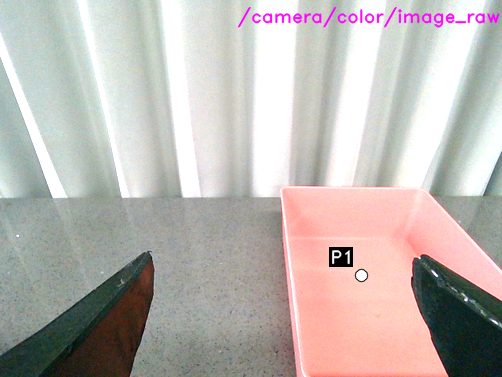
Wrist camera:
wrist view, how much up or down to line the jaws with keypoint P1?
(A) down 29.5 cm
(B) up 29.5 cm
A
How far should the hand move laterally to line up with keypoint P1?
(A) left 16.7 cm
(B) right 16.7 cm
B
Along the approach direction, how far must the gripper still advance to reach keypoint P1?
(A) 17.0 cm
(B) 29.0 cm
B
